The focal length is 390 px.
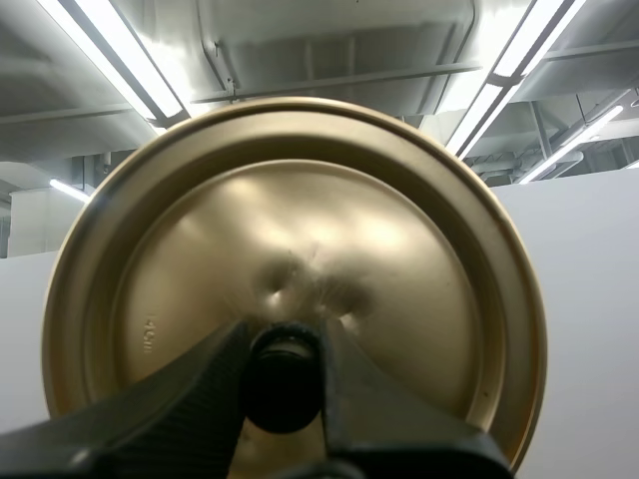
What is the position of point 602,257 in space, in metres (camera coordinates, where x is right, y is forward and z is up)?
(0.410, 0.572, -0.029)

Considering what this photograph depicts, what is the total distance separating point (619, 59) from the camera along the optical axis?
2640 millimetres

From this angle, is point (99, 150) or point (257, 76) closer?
point (257, 76)

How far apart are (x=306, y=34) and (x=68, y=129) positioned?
1.90 metres

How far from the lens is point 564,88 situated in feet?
9.50

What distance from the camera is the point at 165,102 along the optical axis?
221.4cm

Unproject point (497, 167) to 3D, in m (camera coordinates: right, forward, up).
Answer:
(1.933, 4.371, 0.810)

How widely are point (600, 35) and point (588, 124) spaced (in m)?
1.09

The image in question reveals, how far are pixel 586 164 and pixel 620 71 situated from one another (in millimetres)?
1557

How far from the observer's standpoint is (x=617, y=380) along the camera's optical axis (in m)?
0.49

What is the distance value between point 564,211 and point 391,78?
2103 millimetres

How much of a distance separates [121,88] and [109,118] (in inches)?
30.92

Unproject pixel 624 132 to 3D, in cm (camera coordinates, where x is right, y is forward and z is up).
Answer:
(266.0, 343.2, 95.2)

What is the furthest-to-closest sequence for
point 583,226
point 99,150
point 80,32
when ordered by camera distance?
point 99,150 > point 80,32 > point 583,226

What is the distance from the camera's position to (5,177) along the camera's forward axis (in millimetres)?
3694

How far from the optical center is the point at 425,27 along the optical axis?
2104 mm

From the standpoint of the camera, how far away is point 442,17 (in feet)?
6.72

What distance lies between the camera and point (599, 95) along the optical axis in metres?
3.23

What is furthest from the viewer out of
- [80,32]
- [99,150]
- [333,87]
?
[99,150]

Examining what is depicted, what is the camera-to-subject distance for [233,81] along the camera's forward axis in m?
2.38

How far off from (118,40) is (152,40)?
0.37m

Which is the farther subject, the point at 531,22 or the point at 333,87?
the point at 333,87
